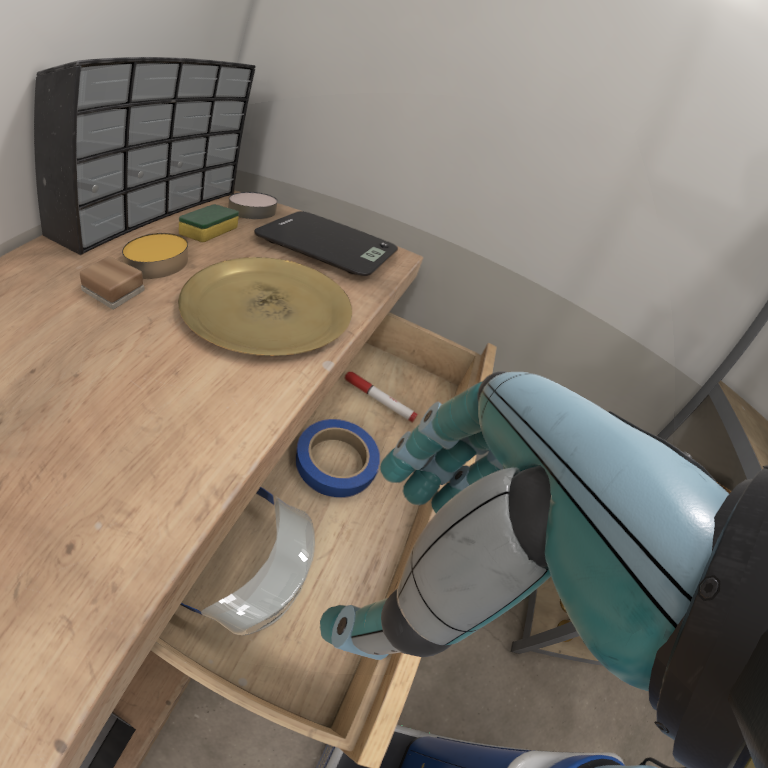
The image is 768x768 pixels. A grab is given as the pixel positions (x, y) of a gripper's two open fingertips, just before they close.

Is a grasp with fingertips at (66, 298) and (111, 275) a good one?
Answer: No

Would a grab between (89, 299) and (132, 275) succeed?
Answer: Yes

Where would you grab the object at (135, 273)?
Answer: [[88, 299], [147, 284]]

